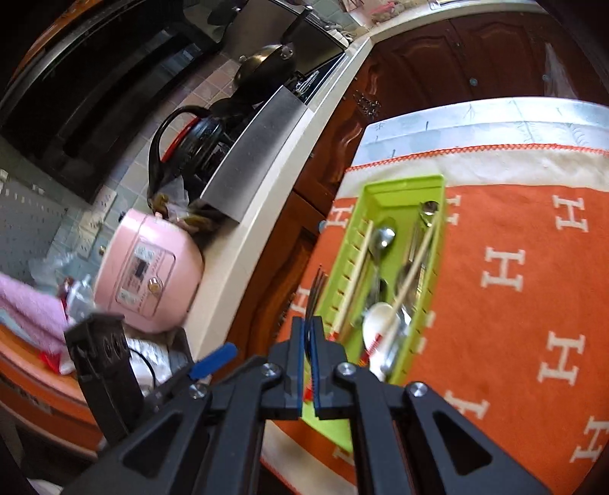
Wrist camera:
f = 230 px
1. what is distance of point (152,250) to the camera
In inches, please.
13.7 in.
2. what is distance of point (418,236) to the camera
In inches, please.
10.1 in.
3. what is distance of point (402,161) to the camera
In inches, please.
12.9 in.
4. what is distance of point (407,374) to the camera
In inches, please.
7.7 in.
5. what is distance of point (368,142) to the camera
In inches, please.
16.5 in.
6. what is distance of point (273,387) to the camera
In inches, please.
3.0 in.
